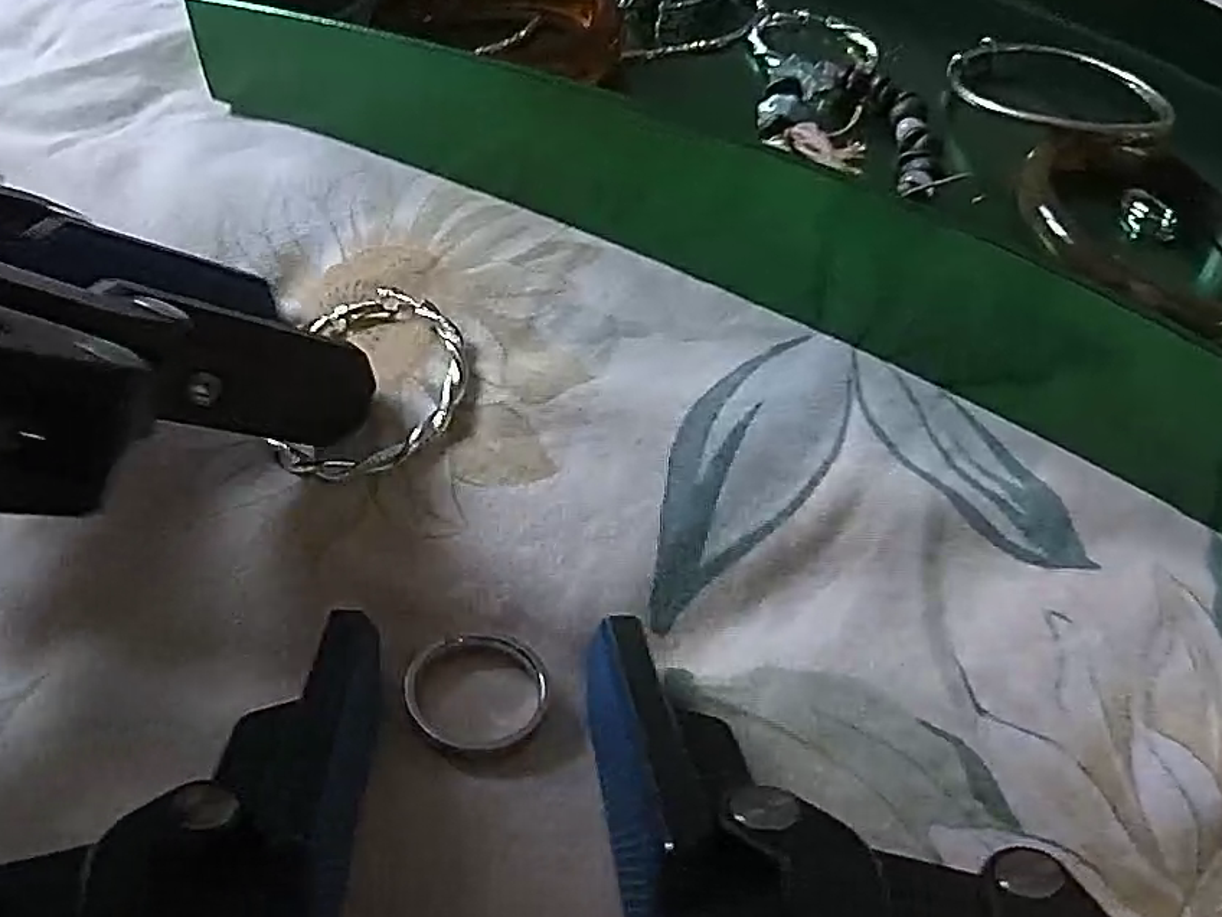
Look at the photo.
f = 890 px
[request] Find the distance between the jewelry at (522, 658) and the green tray at (1026, 319).
A) 5.7 centimeters B) 10.0 centimeters
[reply] B
[request] Determine the physical width of the jewelry at (522, 658).
A) 4.8 centimeters B) 2.0 centimeters C) 3.1 centimeters D) 7.3 centimeters
[reply] B
